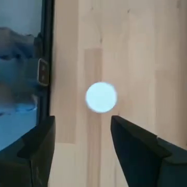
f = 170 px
[request] If the gripper were to line up with the white-capped bottle at (101, 97), would it shift left or right? Format: JSON
[reply] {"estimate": "right"}
[request] Distance from the jaw tips to the white-capped bottle at (101, 97) along the approach axis, in meters? Format: JSON
[reply] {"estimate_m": 0.134}
